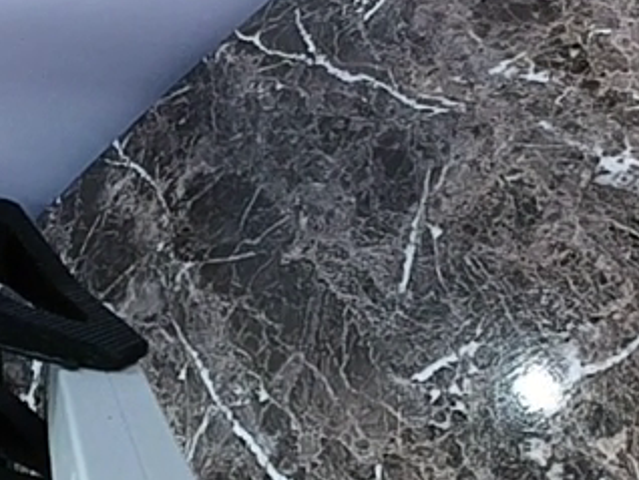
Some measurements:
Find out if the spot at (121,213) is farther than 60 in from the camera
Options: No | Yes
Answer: No
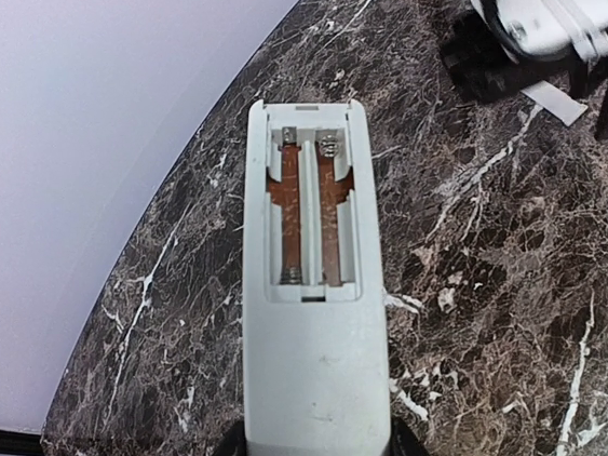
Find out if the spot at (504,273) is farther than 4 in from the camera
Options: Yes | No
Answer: Yes
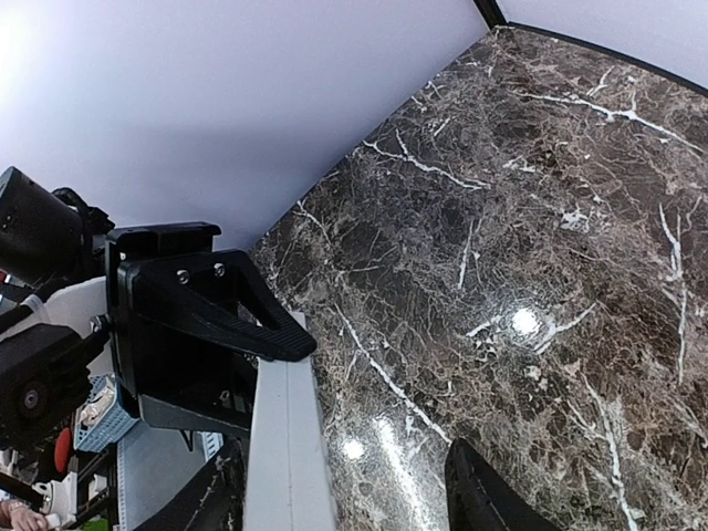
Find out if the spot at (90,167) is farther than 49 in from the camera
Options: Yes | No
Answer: No
